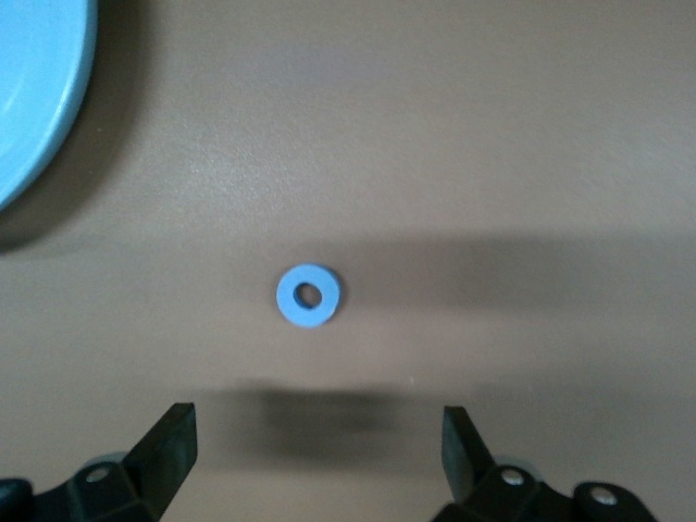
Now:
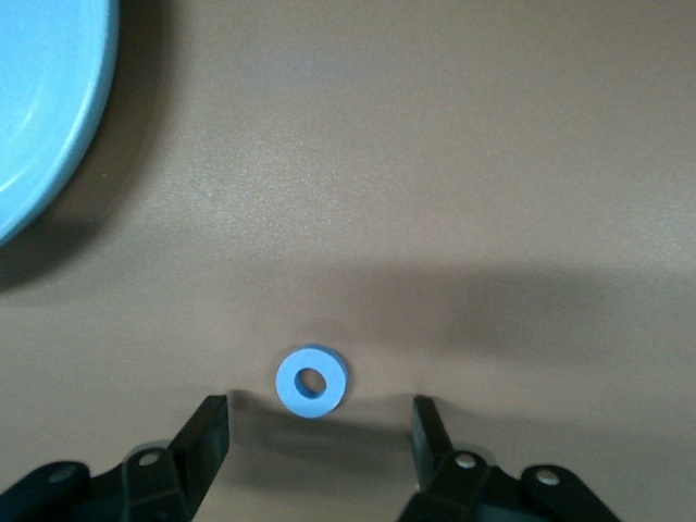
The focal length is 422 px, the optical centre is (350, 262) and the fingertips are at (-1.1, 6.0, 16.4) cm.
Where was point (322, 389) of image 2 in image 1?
[318, 301]
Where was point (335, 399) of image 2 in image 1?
[331, 308]
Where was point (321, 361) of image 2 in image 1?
[316, 276]
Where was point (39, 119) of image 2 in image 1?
[20, 106]
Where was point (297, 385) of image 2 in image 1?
[296, 299]
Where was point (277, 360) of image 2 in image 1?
[276, 281]
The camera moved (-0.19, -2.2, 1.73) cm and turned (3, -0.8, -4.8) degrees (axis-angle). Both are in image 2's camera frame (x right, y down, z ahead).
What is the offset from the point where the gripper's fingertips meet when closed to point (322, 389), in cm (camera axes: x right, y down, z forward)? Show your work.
In image 1: (318, 301)
Lens distortion: small
With the camera's turn undone = (318, 301) rotated by (-3, 0.8, 4.8) degrees = (320, 321)
Shift in y = 321 - 389 = -68 px
Pixels from centre = 321 - 262 = 59 px
Depth = (focal length × move down - pixels from centre × move ahead) / shift = (422 × (-2.2) - 59 × 1.73) / (-68) = (-928.4 - 102.07) / (-68) = -1030.47 / (-68) = 15.2 cm
Right of the camera = (x - centre x) × depth / focal length = (322 - 350) × 15.2 / 422 = -1.0 cm
Down from the camera = (y - centre y) × depth / focal length = (389 - 262) × 15.2 / 422 = 4.6 cm
Offset = (right, down, depth) - fingertips = (-1.0, 4.6, 15.2) - (-1.1, 6.0, 16.4) = (0.1, -1.4, -1.2) cm
Between the fingers? maybe
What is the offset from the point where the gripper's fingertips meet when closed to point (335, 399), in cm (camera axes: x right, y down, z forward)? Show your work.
In image 1: (331, 308)
Lens distortion: small
With the camera's turn undone = (331, 308) rotated by (-3, 0.8, 4.8) degrees = (332, 329)
Shift in y = 329 - 399 = -70 px
Pixels from centre = 329 - 262 = 67 px
Depth = (focal length × move down - pixels from centre × move ahead) / shift = (422 × (-2.2) - 67 × 1.73) / (-70) = (-928.4 - 115.91) / (-70) = -1044.31 / (-70) = 14.9 cm
Right of the camera = (x - centre x) × depth / focal length = (335 - 350) × 14.9 / 422 = -0.5 cm
Down from the camera = (y - centre y) × depth / focal length = (399 - 262) × 14.9 / 422 = 4.8 cm
Offset = (right, down, depth) - fingertips = (-0.5, 4.8, 14.9) - (-1.1, 6.0, 16.4) = (0.6, -1.2, -1.5) cm
Between the fingers? maybe
